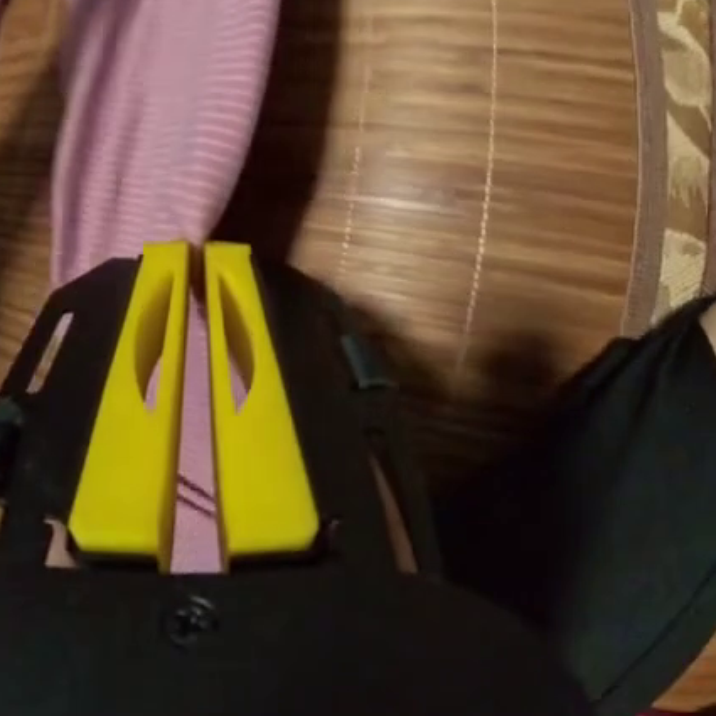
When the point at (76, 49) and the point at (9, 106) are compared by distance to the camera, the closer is the point at (76, 49).
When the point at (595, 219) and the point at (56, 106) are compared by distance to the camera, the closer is the point at (595, 219).
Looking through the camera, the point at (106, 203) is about 246 millimeters away.
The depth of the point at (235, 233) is 248 millimeters.
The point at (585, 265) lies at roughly 222 millimeters from the camera.
